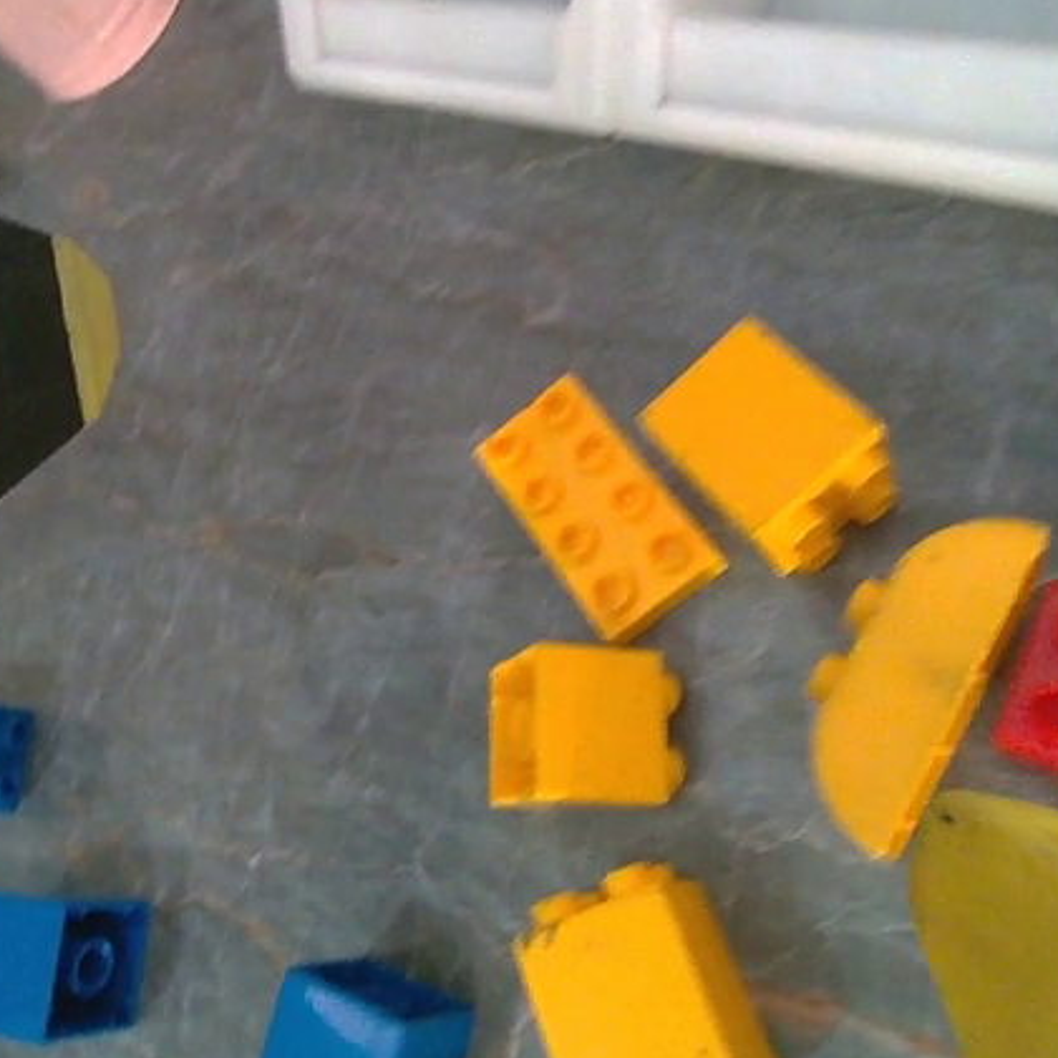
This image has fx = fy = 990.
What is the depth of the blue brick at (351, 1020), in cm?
21.4
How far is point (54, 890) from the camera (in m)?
0.288
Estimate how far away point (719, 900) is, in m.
0.202
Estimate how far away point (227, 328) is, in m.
0.336
